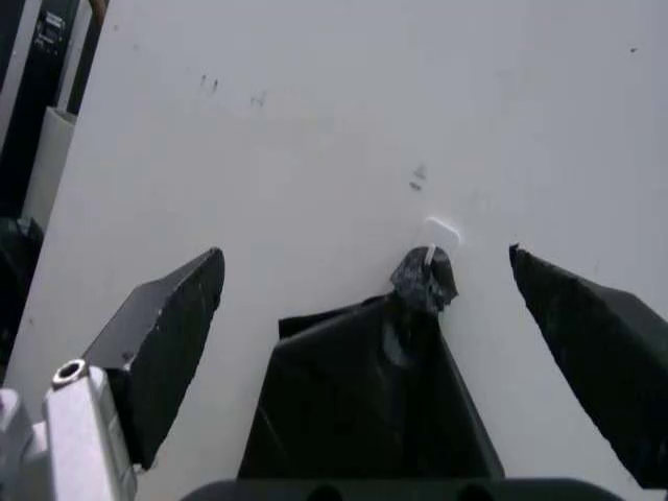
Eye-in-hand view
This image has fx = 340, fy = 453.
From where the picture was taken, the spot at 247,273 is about 54 cm away.
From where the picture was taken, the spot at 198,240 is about 58 cm away.
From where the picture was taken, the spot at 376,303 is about 44 cm away.
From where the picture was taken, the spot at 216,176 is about 57 cm away.
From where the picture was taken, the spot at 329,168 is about 50 cm away.
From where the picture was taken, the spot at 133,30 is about 67 cm away.
